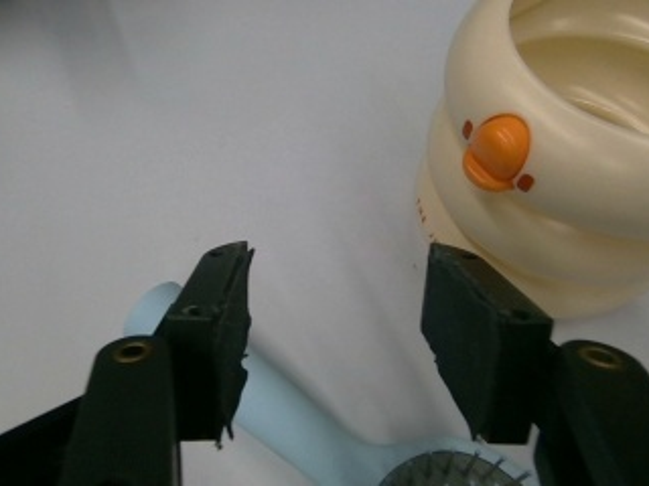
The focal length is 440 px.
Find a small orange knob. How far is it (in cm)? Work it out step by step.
Position in the image: (497, 148)
Edge pixels: (479, 187), (515, 116)
Size in the image = sqrt((515 - 479)**2 + (187 - 116)**2) = 80 px
Physical size ~ 2.1 cm
Depth = focal length * physical size / size in the image = 440 * 2.1 / 80 = 11.6 cm
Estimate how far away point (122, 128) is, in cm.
25.6
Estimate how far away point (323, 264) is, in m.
0.203
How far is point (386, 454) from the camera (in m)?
0.154
